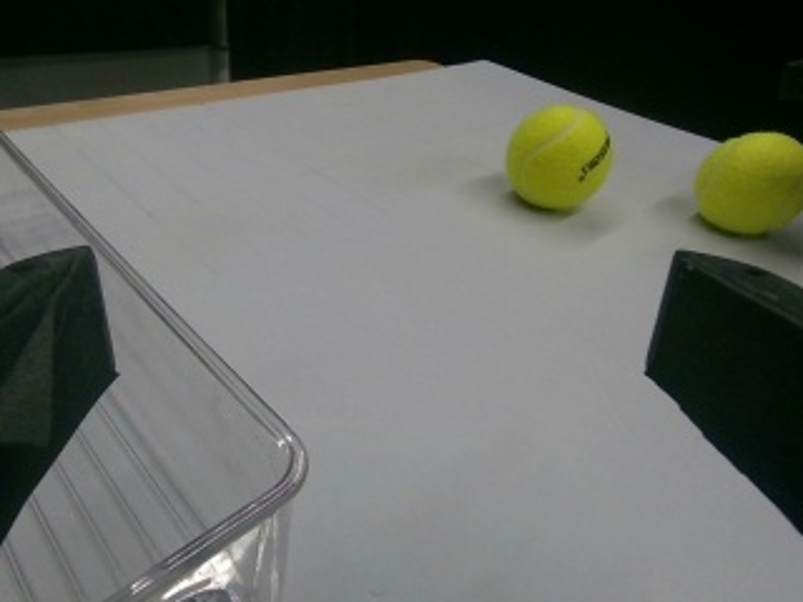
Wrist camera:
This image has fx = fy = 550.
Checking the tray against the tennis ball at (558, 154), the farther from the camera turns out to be the tennis ball.
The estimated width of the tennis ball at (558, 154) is 0.063 metres.
